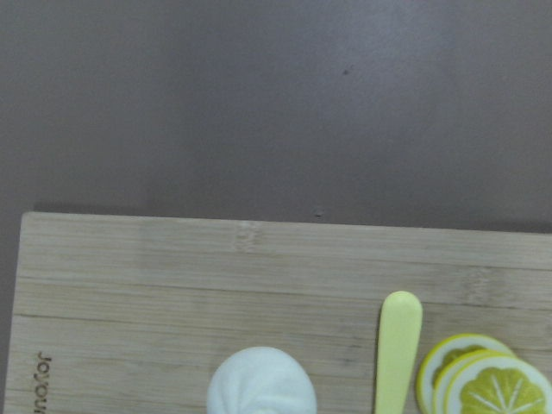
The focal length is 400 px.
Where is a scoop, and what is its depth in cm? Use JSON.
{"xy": [401, 310], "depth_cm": 22.1}
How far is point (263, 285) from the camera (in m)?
0.236
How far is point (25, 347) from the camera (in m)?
0.243
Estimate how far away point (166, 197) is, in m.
0.261
